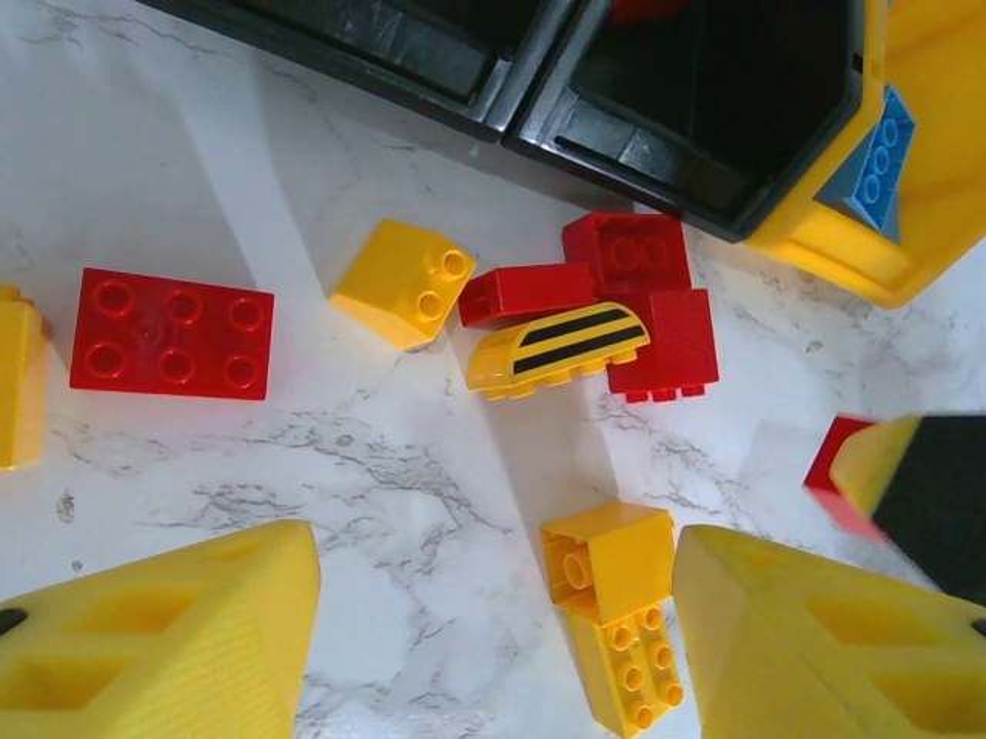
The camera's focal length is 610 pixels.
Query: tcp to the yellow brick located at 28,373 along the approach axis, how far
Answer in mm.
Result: Approximately 53 millimetres.
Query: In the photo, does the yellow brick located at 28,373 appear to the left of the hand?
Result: yep
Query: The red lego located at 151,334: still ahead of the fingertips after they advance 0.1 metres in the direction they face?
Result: nope
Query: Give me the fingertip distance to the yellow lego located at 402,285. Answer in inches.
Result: About 4 inches from the yellow lego located at 402,285.
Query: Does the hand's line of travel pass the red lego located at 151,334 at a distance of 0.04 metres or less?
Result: nope
